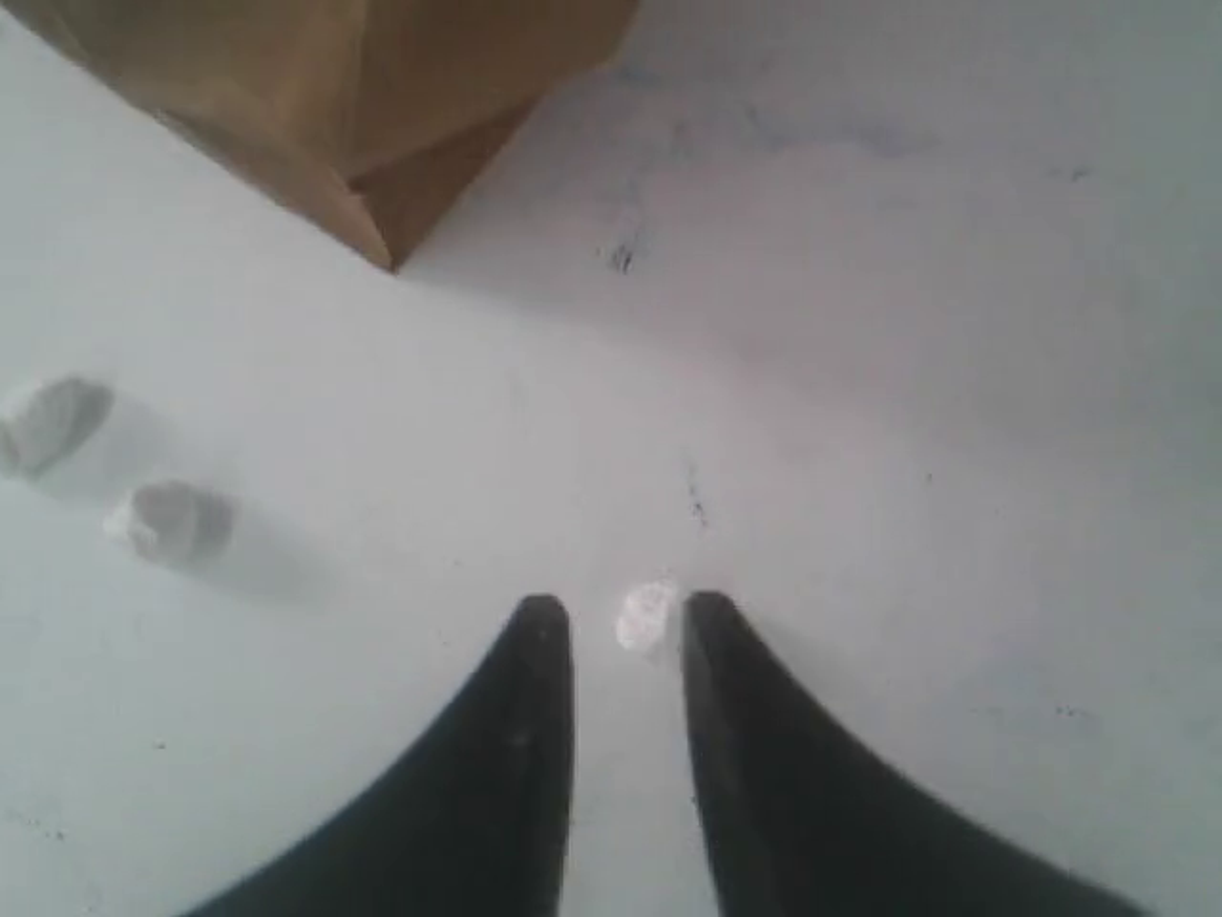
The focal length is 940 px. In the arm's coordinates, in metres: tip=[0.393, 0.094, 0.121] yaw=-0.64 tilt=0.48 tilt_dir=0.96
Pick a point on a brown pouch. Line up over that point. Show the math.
Brown pouch: at (363, 109)
Going straight down, the gripper lands at: (612, 609)
Gap right in the image: about -0.051 m
Gap up in the image: about 0.100 m
Image right, in the arm's axes = (cos(yaw), sin(yaw)) = (cos(-0.64), sin(-0.64)) = (0.802, -0.597)
Image up, in the arm's axes = (-sin(yaw), cos(yaw)) = (0.597, 0.802)
Move = gap right * image right + gap up * image up = -0.051 * (0.802, -0.597) + 0.100 * (0.597, 0.802) = (0.019, 0.111) m
Goal = tip + move = (0.393, 0.094) + (0.019, 0.111) = (0.412, 0.205) m
Distance to move = sqrt(0.019^2 + 0.111^2) = 0.113 m
Lined up before the move (within 0.02 m)? 0.113 >= 0.02, so no
